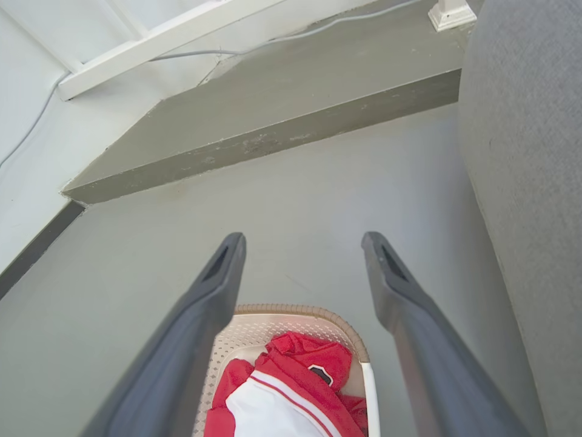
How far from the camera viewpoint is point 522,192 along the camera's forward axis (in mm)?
206

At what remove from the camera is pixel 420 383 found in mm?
60

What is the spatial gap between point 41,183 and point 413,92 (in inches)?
34.61

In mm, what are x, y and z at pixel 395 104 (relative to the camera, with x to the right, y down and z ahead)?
(188, -204, 528)

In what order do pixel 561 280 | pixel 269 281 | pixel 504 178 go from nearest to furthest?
1. pixel 561 280
2. pixel 504 178
3. pixel 269 281

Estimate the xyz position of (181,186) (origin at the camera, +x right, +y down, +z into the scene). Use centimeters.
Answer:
(-26.0, -7.6, 71.3)

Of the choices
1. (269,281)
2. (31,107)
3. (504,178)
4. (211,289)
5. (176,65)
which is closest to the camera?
(211,289)

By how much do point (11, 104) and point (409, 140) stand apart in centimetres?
82.5

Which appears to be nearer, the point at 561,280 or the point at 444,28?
the point at 561,280

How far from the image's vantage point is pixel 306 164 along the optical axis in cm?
59.3

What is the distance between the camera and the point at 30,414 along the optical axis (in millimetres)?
561

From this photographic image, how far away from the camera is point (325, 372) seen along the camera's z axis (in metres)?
0.350

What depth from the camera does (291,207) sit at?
1.828 ft

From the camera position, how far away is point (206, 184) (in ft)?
2.237

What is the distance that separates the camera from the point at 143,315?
572mm

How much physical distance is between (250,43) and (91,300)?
28.65 inches

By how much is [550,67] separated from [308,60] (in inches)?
21.12

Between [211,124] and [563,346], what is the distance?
0.660m

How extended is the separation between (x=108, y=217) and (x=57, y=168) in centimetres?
17.2

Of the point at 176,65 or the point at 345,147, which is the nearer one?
the point at 345,147

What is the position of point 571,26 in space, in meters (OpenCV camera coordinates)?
(0.166, -0.113, 0.164)

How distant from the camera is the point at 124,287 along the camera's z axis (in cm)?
62.7

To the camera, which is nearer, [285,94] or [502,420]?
[502,420]
